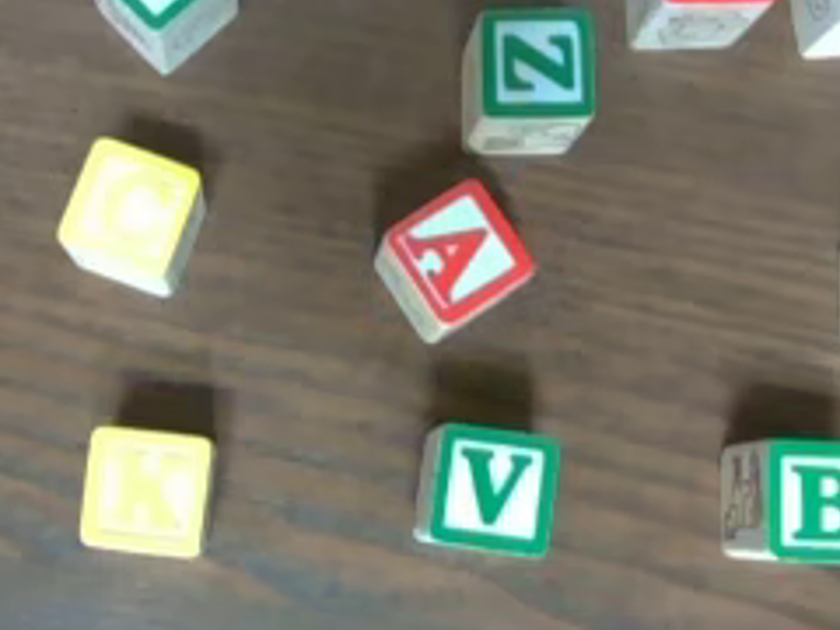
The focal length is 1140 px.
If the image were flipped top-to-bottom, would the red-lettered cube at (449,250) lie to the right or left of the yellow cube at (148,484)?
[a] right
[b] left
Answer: [a]
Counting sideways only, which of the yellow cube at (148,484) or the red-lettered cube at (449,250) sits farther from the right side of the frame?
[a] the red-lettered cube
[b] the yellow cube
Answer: [b]
